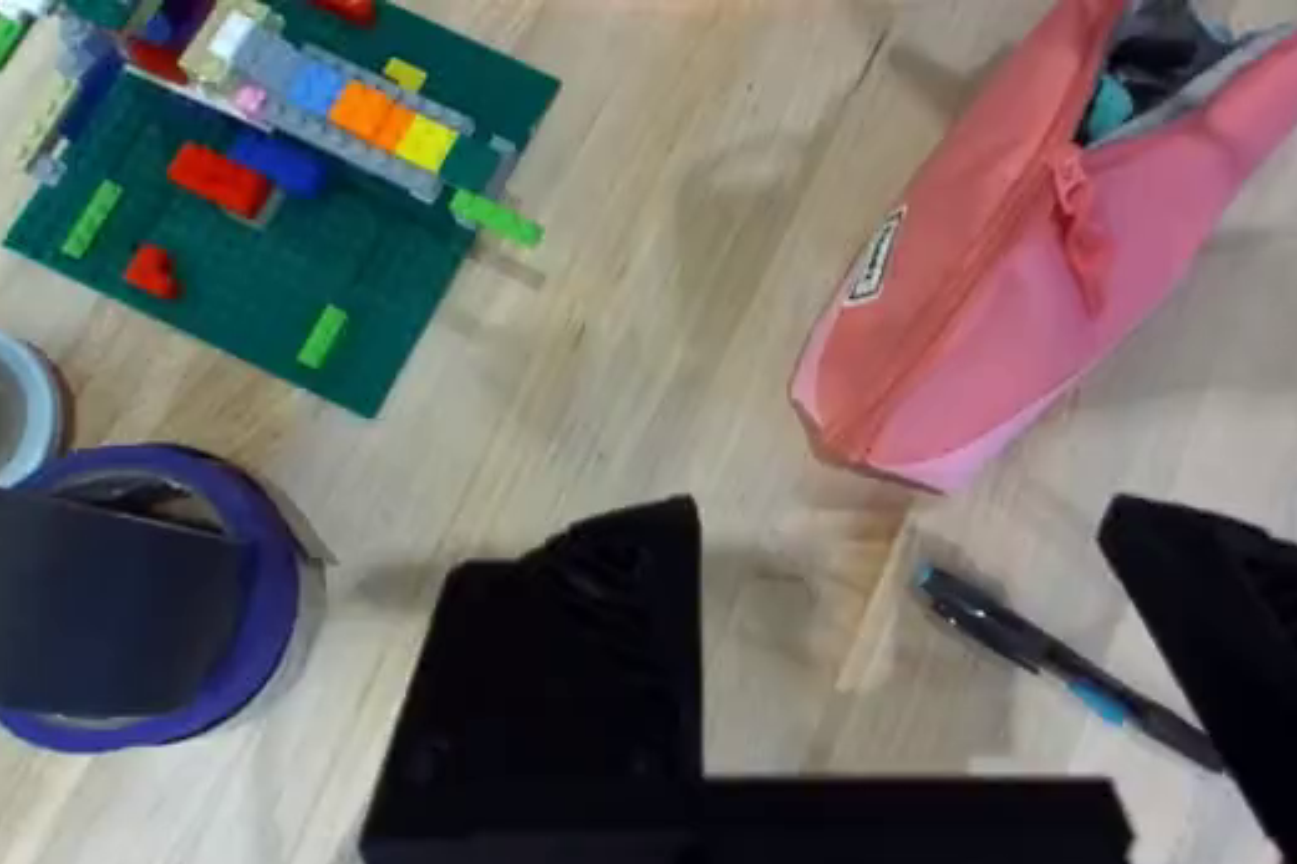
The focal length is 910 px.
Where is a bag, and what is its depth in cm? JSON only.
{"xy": [1029, 277], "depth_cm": 28.7}
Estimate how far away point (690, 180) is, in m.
0.374
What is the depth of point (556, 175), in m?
0.371
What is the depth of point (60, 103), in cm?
27.8
